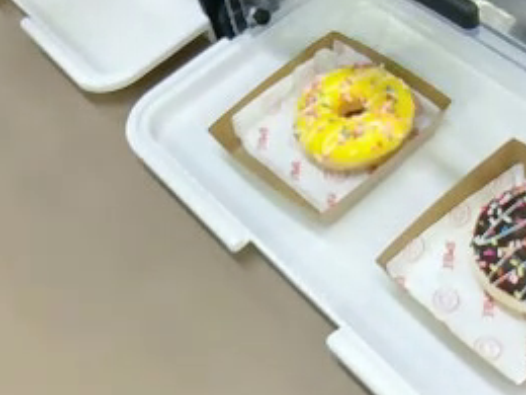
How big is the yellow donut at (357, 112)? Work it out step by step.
True size ≈ 9.0 cm
Opposite edges: (296, 118), (413, 118)
Apparent size = 413 - 296 = 117 px
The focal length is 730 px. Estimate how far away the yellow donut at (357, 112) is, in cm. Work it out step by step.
Distance = focal length · true size / apparent size = 730 · 9.0 / 117 = 56.2 cm
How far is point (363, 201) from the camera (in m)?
0.54
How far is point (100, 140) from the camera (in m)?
0.62
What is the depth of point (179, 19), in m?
0.67
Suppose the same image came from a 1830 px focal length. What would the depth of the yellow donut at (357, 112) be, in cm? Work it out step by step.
Distance = focal length · true size / apparent size = 1830 · 9.0 / 117 = 140.8 cm
